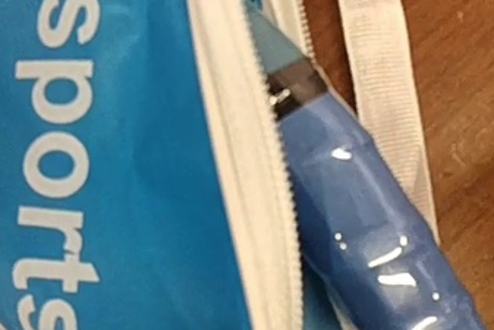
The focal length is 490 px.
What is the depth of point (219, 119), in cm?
8.3
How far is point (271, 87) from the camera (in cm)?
9.6
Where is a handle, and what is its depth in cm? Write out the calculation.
Pixel: (412, 311)
Opposite edges: (342, 311), (438, 247)
Apparent span = √((438 - 342)² + (311 - 247)²) = 115 px
Physical span ≈ 2.5 cm
Depth = focal length × physical span / apparent span = 490 × 2.5 / 115 = 10.7 cm
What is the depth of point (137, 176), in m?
0.111
